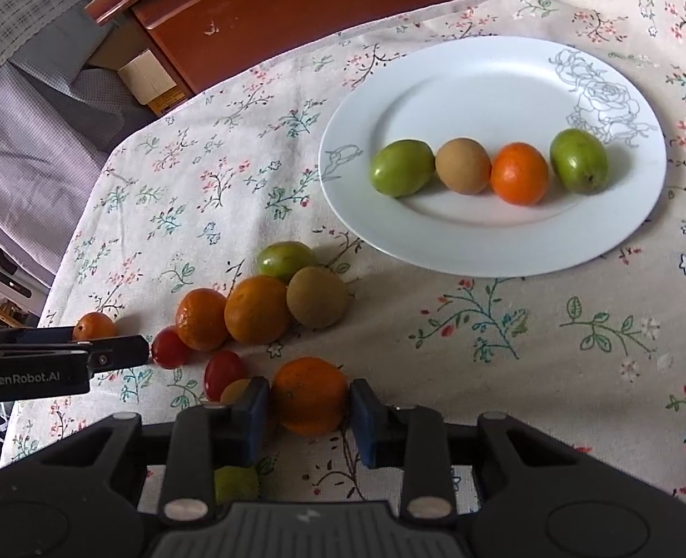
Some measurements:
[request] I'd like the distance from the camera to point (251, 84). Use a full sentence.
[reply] The z-distance from the camera to point (251, 84) is 37.0 cm.
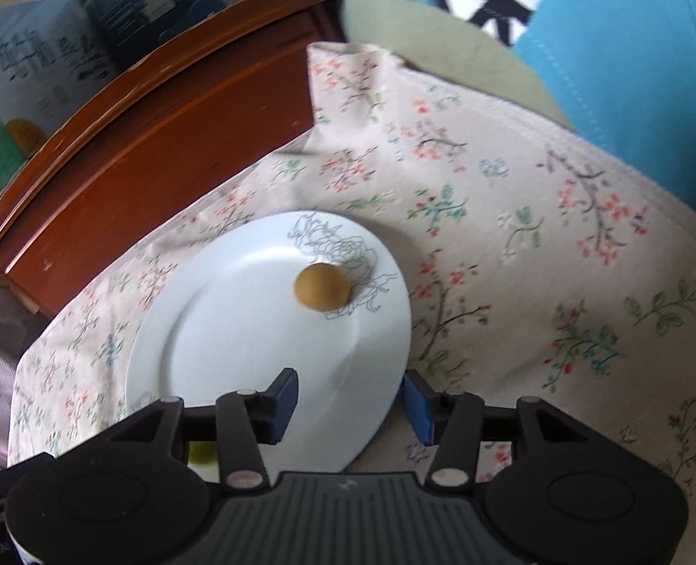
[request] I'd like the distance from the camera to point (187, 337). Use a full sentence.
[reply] The z-distance from the camera to point (187, 337) is 21.4 cm.
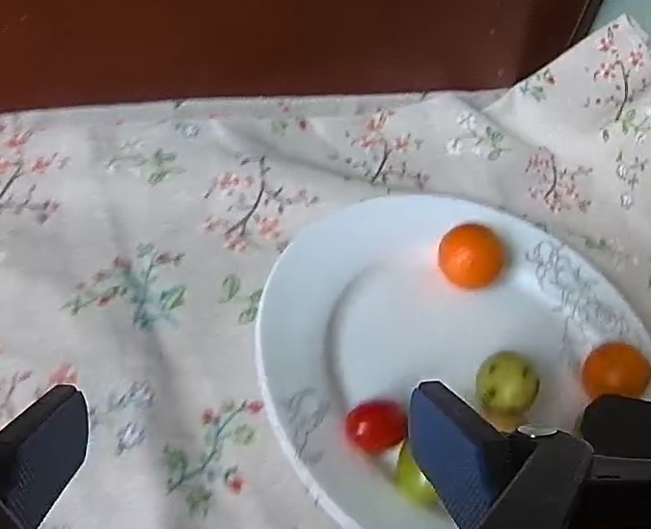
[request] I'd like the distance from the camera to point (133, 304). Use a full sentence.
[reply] The z-distance from the camera to point (133, 304) is 29.3 cm.
